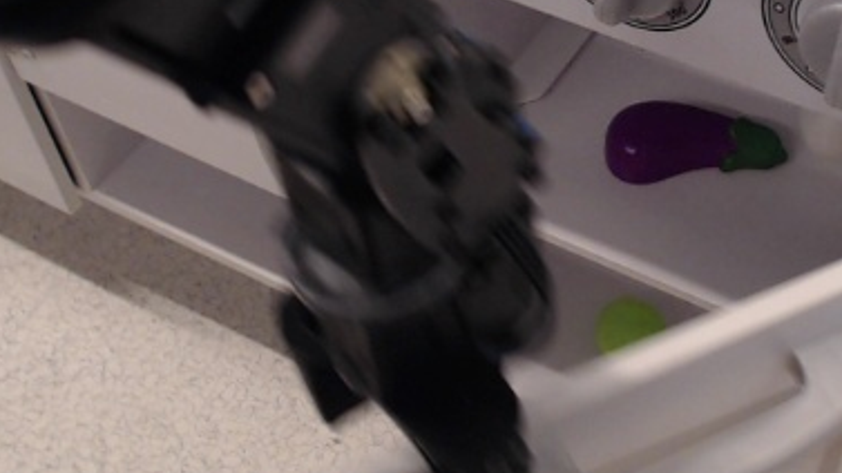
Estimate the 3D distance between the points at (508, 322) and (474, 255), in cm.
3.6
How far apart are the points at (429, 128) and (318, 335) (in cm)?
12.8
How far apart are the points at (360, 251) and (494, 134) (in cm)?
3.6
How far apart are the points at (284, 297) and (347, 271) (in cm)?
7.7
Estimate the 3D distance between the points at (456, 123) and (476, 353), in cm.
9.4
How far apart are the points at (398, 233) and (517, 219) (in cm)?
3.6
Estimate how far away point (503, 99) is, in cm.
28.2
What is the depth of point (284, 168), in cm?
27.6
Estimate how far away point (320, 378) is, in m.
0.370
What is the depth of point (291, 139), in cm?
27.2
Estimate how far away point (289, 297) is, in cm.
35.8
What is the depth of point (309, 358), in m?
0.360
